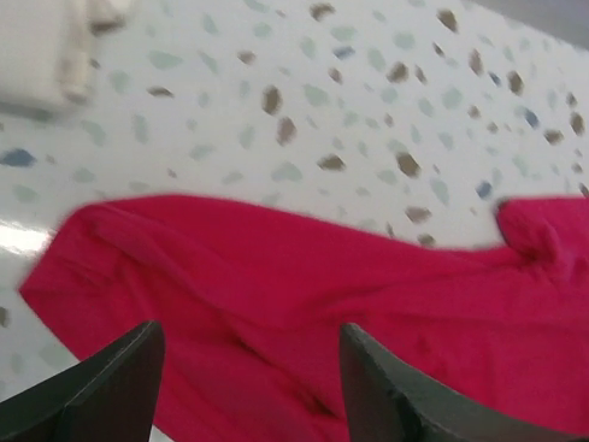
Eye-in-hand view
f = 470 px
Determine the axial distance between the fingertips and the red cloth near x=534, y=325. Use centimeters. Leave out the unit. 12.0
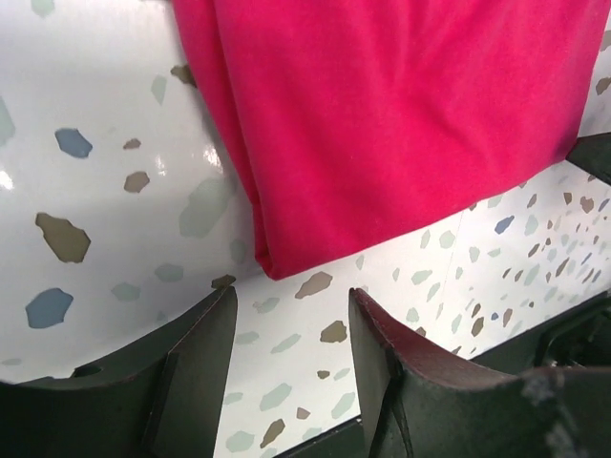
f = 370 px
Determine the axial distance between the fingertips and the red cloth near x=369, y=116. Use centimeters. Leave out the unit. 4.4
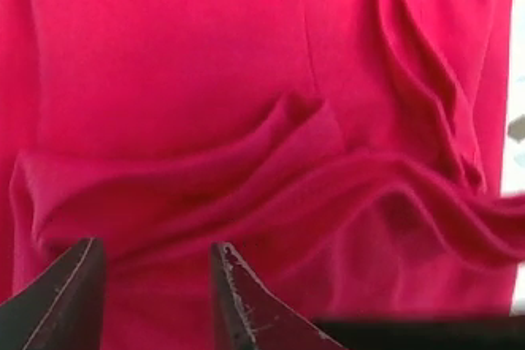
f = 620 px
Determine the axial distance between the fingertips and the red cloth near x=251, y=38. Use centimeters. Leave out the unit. 8.7
